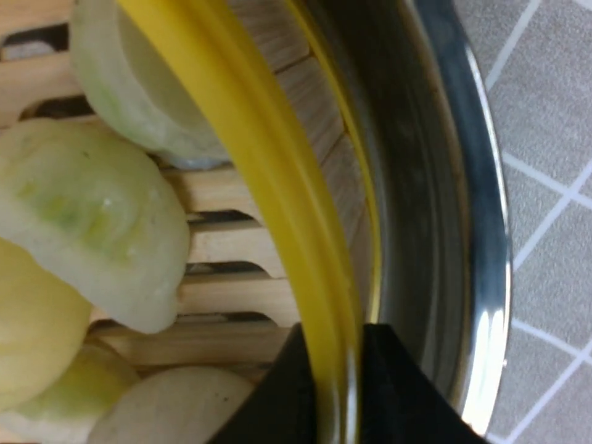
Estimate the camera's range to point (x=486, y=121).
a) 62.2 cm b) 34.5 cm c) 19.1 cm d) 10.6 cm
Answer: d)
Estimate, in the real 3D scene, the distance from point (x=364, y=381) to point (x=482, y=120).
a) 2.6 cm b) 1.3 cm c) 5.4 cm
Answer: c)
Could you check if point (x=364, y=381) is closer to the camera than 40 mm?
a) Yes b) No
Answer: b)
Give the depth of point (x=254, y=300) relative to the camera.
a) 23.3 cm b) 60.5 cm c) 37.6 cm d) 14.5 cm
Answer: d)
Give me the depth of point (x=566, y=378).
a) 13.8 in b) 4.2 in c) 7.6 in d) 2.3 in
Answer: c)
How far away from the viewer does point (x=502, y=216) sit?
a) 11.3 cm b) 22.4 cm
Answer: a)
